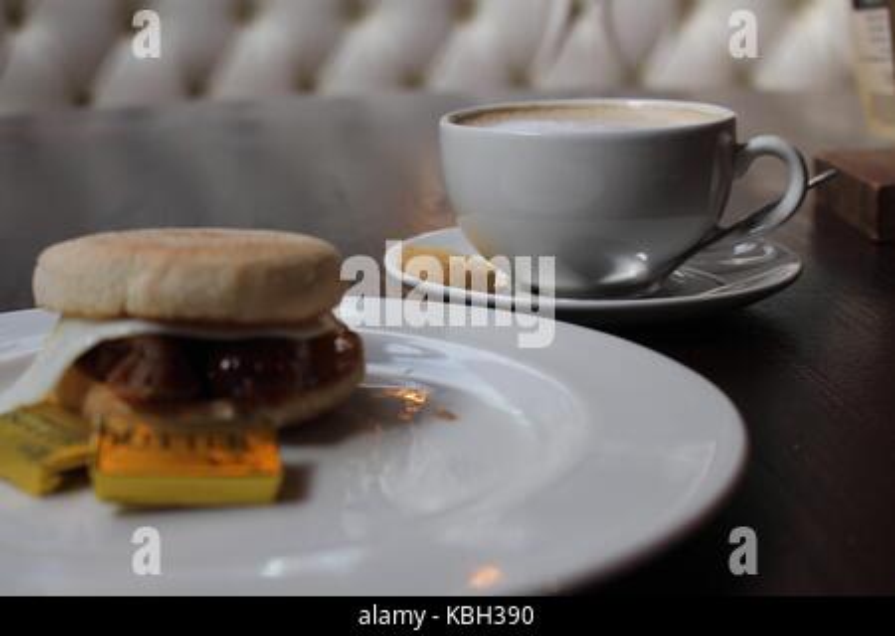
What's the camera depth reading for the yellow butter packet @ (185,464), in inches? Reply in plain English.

The depth of the yellow butter packet @ (185,464) is 19.1 inches.

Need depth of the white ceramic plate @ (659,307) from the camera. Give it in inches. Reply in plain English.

The distance between the lens and the white ceramic plate @ (659,307) is 23.8 inches.

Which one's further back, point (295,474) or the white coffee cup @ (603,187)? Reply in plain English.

Of point (295,474) and the white coffee cup @ (603,187), the more remote from the camera is the white coffee cup @ (603,187).

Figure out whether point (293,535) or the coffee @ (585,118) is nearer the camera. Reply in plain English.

Between the coffee @ (585,118) and point (293,535), the one closer to the camera is point (293,535).

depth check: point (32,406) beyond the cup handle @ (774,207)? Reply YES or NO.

NO

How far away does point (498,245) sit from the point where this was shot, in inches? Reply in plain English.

Point (498,245) has a depth from the camera of 26.2 inches.

